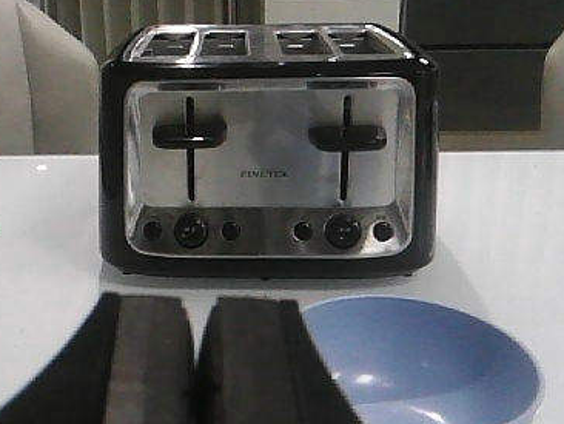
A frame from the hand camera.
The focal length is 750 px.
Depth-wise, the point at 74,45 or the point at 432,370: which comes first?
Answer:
the point at 432,370
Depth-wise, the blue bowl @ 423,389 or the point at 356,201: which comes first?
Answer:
the blue bowl @ 423,389
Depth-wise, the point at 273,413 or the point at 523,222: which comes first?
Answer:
the point at 273,413
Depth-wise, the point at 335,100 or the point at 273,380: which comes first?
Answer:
the point at 273,380
